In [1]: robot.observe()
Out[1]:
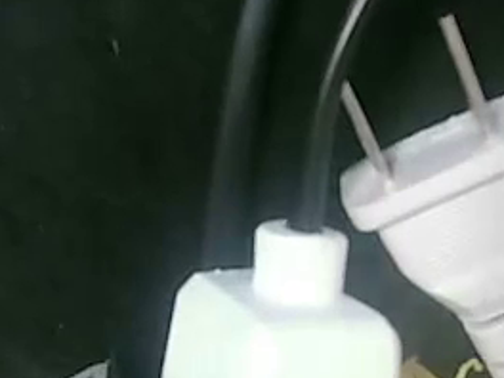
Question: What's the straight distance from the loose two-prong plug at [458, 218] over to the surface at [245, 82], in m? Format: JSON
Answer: {"value_m": 0.030}

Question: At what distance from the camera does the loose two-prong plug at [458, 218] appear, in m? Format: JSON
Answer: {"value_m": 0.098}

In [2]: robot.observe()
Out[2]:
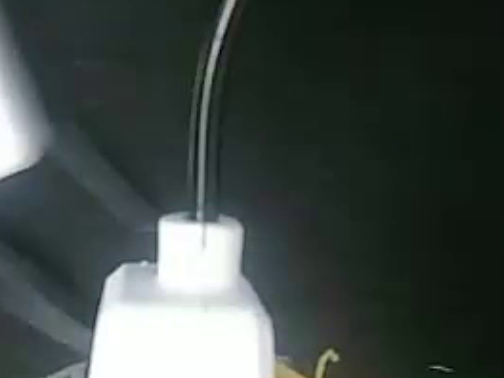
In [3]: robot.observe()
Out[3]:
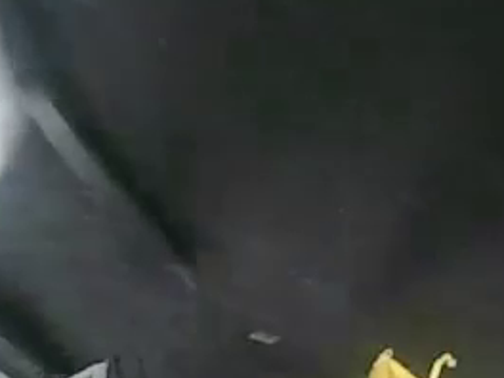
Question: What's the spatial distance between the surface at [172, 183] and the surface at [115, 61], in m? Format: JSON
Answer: {"value_m": 0.020}

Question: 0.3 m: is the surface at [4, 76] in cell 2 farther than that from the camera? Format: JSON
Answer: {"value": false}

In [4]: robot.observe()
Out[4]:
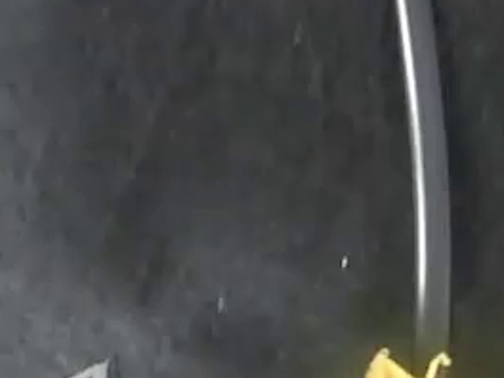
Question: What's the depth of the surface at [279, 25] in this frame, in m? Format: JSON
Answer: {"value_m": 0.128}

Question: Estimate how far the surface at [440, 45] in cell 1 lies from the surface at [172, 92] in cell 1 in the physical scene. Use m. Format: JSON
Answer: {"value_m": 0.033}

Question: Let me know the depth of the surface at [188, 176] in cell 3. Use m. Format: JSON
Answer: {"value_m": 0.132}

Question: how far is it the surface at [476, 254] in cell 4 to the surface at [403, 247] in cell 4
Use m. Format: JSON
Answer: {"value_m": 0.011}

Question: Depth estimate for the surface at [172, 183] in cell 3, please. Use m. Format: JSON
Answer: {"value_m": 0.132}

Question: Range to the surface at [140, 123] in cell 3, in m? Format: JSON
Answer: {"value_m": 0.128}

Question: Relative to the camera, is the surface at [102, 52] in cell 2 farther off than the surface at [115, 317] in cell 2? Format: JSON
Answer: {"value": true}

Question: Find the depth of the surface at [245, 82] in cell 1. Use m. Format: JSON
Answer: {"value_m": 0.106}

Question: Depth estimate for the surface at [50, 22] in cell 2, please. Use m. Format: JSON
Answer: {"value_m": 0.193}

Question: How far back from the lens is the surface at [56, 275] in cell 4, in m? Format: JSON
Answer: {"value_m": 0.136}

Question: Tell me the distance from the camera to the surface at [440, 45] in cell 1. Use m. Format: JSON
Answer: {"value_m": 0.107}

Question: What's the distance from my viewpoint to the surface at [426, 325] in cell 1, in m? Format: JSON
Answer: {"value_m": 0.120}

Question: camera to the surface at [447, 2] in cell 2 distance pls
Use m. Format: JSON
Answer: {"value_m": 0.196}

